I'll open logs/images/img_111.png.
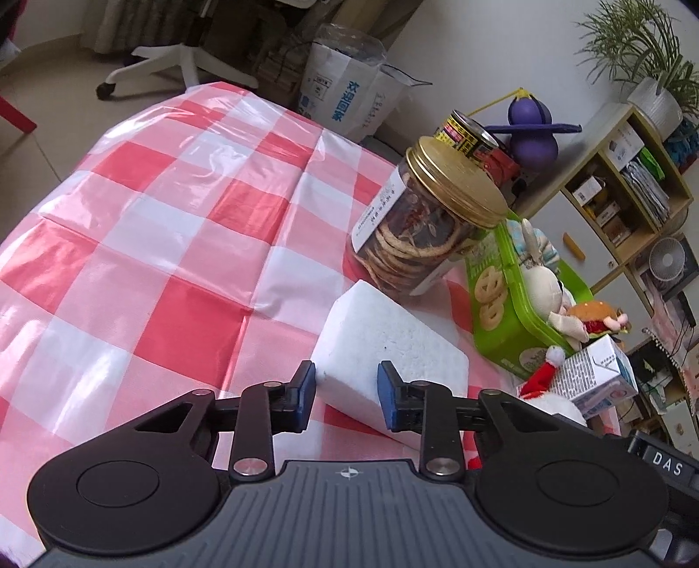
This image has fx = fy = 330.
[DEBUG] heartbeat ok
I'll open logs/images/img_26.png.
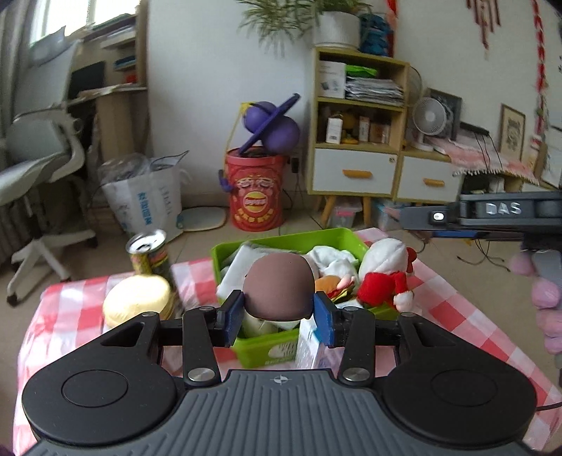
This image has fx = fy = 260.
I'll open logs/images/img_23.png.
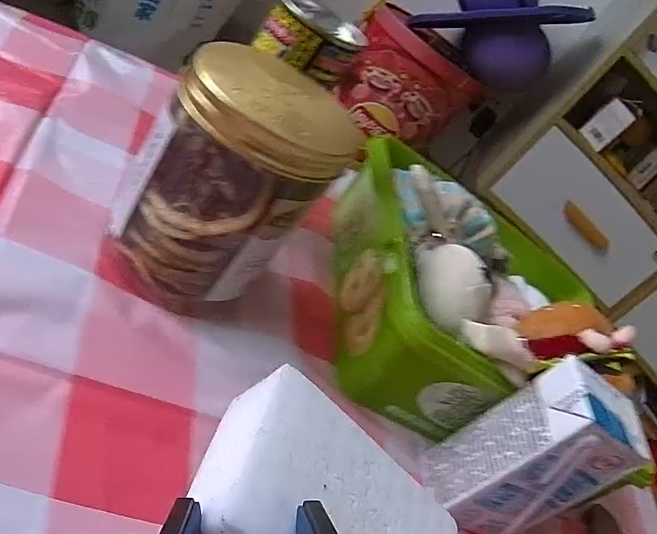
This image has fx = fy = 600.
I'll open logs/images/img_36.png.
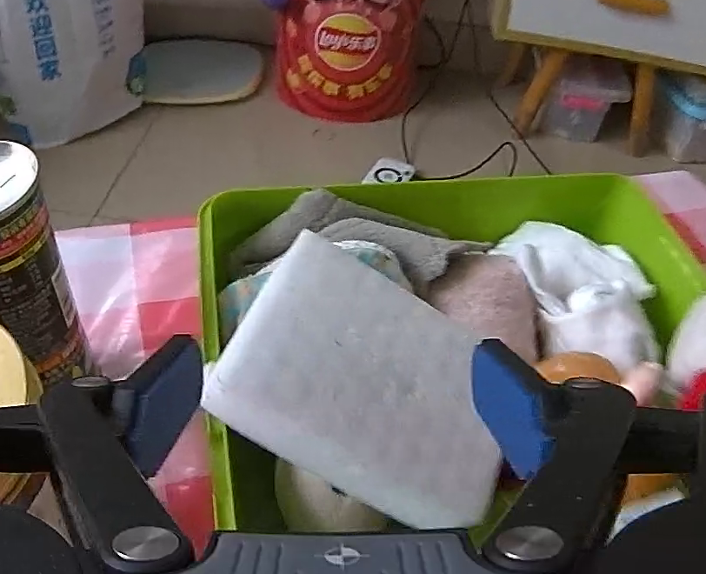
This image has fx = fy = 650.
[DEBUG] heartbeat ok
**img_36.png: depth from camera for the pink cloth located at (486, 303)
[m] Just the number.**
0.285

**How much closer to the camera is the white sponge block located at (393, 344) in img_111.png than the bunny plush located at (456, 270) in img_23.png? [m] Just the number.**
0.143

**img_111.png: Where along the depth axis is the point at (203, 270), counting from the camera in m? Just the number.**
0.188

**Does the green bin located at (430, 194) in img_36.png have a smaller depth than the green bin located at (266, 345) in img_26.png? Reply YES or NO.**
NO

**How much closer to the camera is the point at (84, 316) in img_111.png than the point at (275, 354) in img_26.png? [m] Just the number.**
0.152

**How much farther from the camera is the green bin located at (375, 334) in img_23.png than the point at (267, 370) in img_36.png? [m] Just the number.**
0.102

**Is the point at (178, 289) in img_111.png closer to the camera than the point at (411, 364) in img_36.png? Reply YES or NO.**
YES

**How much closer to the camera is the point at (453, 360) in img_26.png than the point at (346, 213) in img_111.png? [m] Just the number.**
0.236

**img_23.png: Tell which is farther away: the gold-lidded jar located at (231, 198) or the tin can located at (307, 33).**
tin can

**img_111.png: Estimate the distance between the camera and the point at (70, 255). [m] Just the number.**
0.143

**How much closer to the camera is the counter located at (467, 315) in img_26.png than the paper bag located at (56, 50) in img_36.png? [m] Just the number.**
0.513

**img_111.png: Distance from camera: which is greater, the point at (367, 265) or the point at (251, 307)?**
point at (367, 265)

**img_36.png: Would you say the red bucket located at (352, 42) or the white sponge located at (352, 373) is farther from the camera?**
red bucket

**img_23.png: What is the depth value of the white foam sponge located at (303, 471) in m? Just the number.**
0.154

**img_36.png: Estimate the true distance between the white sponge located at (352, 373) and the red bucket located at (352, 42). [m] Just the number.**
0.856

